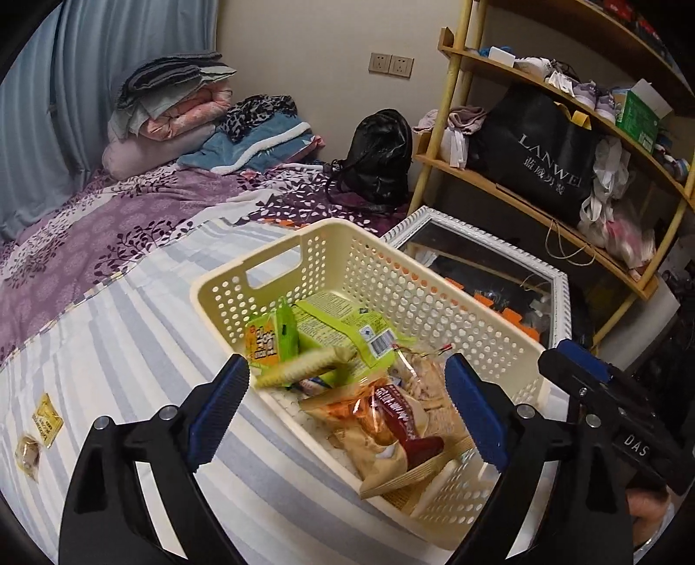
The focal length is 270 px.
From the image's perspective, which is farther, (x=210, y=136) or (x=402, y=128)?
(x=210, y=136)

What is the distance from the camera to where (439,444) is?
4.91 inches

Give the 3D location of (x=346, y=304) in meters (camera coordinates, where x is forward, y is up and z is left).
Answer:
(0.272, -0.020, -0.002)

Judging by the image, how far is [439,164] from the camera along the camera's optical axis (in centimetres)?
59.4

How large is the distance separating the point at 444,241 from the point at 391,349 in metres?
0.39

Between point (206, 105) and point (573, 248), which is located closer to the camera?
point (573, 248)

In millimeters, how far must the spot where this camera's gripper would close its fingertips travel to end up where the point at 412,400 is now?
68

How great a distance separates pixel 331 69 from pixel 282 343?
1.13 metres

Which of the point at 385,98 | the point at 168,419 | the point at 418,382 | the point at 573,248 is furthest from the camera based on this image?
the point at 385,98

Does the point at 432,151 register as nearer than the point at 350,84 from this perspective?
Yes

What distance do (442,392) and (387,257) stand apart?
15.2 cm

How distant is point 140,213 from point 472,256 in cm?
94.9

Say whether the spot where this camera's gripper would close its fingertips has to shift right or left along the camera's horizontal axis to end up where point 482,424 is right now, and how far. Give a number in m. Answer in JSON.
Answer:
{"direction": "right", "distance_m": 0.046}

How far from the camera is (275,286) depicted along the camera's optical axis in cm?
28.1

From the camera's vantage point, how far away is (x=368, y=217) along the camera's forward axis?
0.76 meters

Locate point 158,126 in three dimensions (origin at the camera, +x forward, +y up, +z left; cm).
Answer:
(76.7, 66.2, 77.8)

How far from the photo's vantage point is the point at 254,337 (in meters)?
0.24

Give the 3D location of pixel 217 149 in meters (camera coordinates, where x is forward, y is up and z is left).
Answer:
(0.971, 0.593, 0.559)

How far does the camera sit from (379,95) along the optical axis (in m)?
0.83

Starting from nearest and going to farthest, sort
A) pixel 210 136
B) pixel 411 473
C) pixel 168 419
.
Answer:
pixel 168 419
pixel 411 473
pixel 210 136

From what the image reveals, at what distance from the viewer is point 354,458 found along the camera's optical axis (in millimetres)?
136

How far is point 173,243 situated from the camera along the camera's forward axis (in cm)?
55.5

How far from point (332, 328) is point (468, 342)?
0.457ft

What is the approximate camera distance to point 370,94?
0.84 meters

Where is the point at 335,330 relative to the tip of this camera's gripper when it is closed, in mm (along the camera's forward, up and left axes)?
(106, -6, 8)

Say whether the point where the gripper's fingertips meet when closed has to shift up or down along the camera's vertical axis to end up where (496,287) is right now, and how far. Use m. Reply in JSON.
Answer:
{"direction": "up", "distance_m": 0.029}

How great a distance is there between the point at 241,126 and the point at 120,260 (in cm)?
74.7
